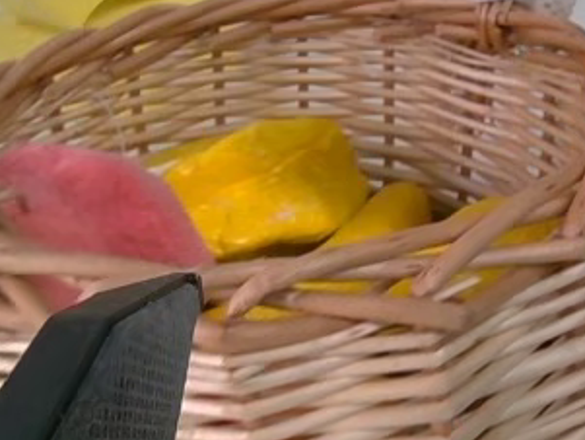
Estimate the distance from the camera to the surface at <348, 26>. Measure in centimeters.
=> 30.1 cm
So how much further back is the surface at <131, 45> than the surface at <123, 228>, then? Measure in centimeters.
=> 8.6 cm
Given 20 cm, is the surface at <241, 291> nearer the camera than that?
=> yep
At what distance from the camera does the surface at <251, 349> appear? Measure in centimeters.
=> 13.8 cm
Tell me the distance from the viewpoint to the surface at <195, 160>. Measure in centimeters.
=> 27.1 cm
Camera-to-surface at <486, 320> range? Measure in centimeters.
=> 14.1 cm
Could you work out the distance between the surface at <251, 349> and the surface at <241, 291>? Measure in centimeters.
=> 1.1 cm
